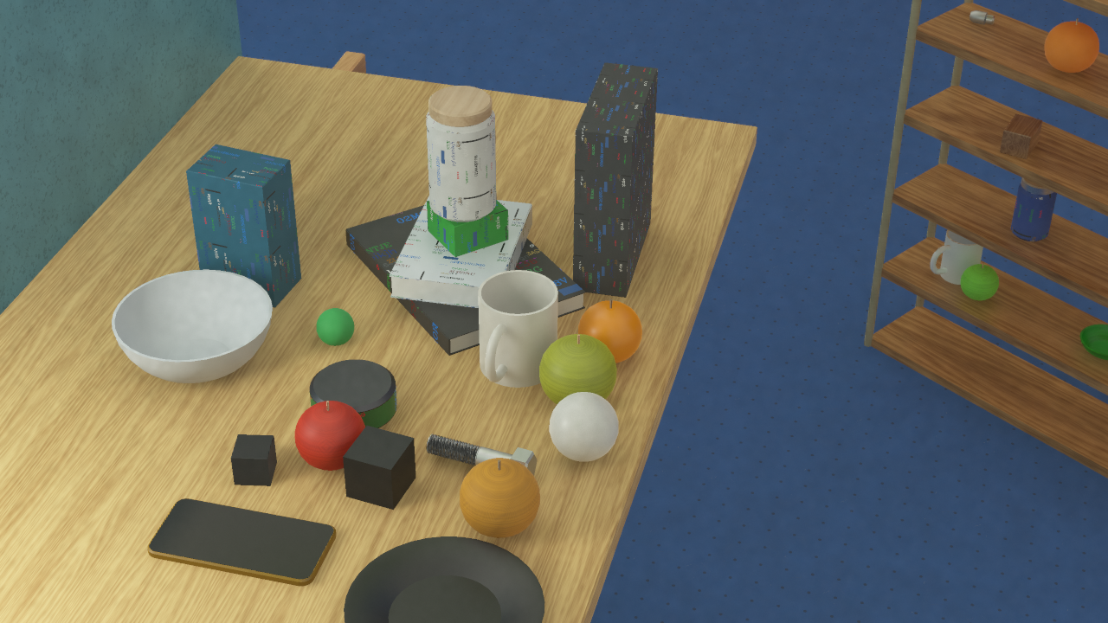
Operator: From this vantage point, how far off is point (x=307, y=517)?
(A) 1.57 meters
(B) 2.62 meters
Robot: (A)
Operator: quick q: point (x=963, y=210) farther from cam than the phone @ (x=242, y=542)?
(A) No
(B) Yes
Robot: (B)
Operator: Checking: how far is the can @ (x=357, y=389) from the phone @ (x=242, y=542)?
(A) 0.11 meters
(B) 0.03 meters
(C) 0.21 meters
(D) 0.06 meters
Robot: (C)
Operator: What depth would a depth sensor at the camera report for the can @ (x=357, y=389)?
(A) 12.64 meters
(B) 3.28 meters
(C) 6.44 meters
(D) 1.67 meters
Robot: (D)
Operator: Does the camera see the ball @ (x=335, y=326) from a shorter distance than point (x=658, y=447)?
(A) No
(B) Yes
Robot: (B)
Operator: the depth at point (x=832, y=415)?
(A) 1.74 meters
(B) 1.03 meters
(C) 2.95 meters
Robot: (C)
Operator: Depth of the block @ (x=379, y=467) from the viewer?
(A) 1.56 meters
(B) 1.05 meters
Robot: (A)
